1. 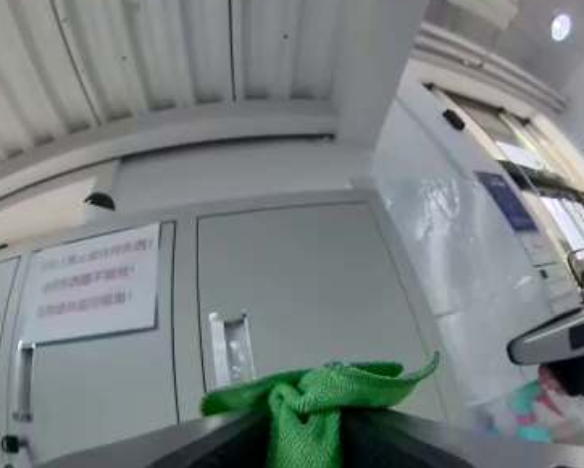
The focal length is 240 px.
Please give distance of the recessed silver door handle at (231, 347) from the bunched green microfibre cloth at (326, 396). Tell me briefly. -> Estimated: 19.6 centimetres.
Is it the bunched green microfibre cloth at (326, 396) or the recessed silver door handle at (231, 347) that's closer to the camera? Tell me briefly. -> It looks like the bunched green microfibre cloth is nearer.
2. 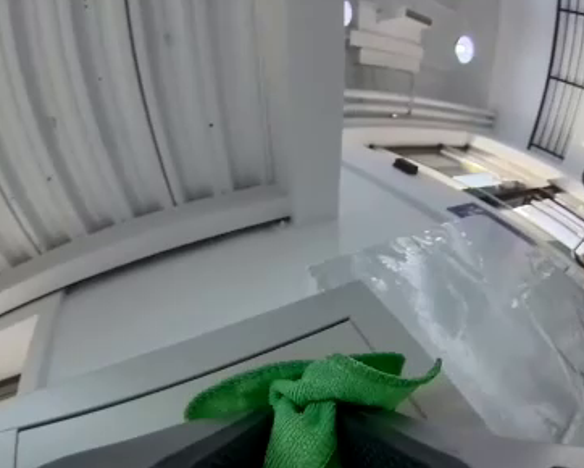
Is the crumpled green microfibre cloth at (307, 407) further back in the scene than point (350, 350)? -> nope
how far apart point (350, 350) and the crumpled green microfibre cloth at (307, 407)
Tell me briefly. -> Looks like 7.0 centimetres.
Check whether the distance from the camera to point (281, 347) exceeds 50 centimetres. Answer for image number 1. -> nope
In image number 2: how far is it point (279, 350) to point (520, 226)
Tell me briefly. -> Somewhere around 166.4 centimetres.
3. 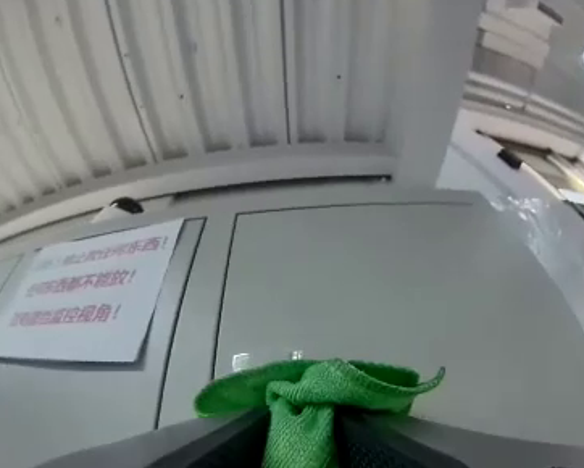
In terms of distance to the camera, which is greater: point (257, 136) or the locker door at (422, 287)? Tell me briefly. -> Point (257, 136) is farther.
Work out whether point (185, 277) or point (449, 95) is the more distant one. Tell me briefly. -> The more distant is point (449, 95).
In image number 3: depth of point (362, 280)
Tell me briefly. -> That's 17.1 centimetres.
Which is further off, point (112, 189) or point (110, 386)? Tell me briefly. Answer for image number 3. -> Farther: point (112, 189)
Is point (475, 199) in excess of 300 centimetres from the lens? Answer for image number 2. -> nope
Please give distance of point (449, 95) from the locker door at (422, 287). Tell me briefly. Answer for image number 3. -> Around 112.0 centimetres, point to point.
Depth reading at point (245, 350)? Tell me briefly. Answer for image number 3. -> Around 13.5 centimetres.
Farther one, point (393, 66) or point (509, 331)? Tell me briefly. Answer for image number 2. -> Point (393, 66) is deeper.
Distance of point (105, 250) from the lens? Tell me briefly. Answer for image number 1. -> 30.0 centimetres from the camera.
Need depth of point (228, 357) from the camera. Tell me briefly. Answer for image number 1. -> 23.3 centimetres, roughly.
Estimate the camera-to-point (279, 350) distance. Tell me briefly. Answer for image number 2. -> Somewhere near 13.9 centimetres.
